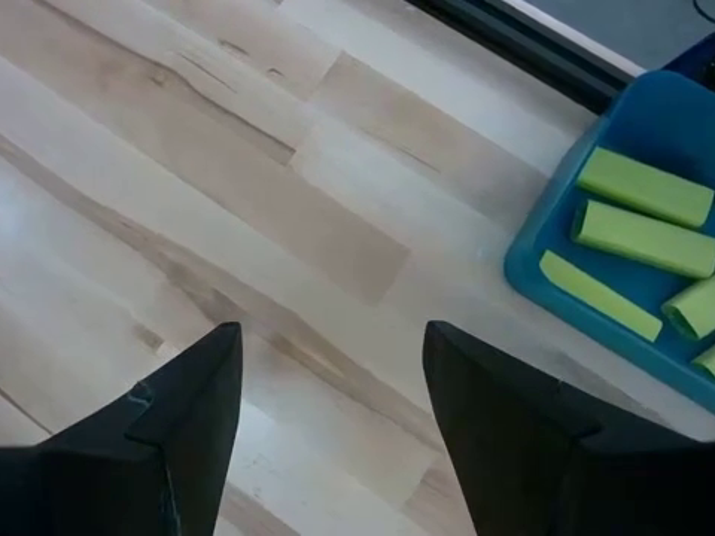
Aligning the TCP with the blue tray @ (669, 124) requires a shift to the right.
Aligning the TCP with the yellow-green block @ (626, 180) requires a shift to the right.
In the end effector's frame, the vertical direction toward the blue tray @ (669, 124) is up.
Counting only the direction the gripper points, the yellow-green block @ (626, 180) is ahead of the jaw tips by 18.7 centimetres.
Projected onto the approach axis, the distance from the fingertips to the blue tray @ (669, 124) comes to 17.4 centimetres.
